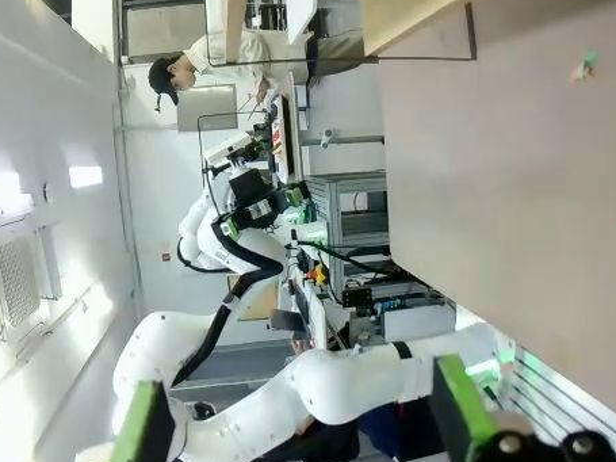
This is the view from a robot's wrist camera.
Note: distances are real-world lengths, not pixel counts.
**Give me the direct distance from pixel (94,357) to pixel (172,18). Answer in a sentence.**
The segment joining pixel (94,357) and pixel (172,18) has a length of 13.3 ft.

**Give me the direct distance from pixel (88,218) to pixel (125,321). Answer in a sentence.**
The segment joining pixel (88,218) and pixel (125,321) has a length of 4.6 ft.

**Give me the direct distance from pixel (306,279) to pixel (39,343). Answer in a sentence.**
The segment joining pixel (306,279) and pixel (39,343) has a length of 6.4 ft.

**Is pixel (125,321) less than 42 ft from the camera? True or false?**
true

